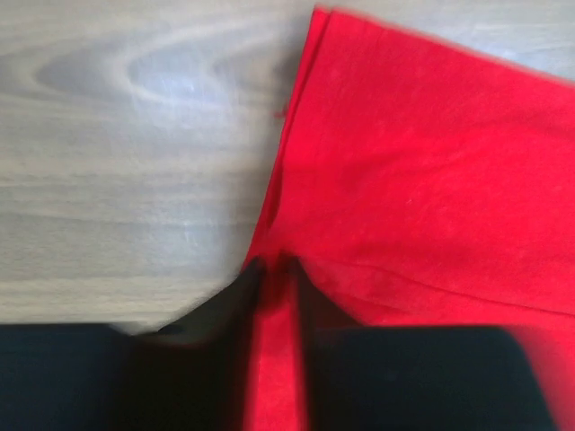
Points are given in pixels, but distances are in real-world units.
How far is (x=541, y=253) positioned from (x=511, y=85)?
0.261ft

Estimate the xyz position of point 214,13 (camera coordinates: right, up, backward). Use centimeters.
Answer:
(-2.9, 7.8, -13.2)

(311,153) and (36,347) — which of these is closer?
(36,347)

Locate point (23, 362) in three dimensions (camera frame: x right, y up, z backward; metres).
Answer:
(-0.024, -0.013, -0.031)

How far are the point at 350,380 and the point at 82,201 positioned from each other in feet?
0.520

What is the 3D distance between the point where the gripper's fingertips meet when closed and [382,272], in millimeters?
52

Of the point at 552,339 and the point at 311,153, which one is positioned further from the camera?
the point at 552,339

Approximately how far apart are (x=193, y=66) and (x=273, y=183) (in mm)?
56

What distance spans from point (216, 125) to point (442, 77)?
3.65 inches

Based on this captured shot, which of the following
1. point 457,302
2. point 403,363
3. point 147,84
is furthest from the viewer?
point 457,302

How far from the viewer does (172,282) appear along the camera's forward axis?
0.553 ft

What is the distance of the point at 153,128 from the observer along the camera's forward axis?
0.476ft

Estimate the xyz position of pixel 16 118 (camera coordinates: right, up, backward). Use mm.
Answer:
(-111, 41, -141)

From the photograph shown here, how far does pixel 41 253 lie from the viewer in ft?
0.528

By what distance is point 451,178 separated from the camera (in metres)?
0.153

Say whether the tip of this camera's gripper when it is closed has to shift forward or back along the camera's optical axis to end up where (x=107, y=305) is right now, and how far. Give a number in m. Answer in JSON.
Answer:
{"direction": "forward", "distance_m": 0.022}

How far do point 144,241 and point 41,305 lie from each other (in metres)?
0.063

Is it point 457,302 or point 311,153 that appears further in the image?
point 457,302

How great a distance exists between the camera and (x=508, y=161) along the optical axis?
15.1cm

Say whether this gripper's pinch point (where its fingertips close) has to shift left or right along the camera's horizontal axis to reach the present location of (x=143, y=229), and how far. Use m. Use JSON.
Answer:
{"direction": "left", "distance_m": 0.060}

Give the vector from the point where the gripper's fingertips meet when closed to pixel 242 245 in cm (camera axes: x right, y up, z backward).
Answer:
(-1.6, 0.7, -1.5)

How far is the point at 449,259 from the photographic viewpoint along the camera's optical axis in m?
0.163

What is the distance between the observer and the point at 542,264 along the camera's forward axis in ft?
0.544

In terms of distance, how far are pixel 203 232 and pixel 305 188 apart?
0.168ft

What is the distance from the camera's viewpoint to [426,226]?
159 mm

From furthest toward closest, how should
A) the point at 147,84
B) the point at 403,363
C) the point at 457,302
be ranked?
the point at 457,302, the point at 147,84, the point at 403,363

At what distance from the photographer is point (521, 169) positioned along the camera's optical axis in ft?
0.501
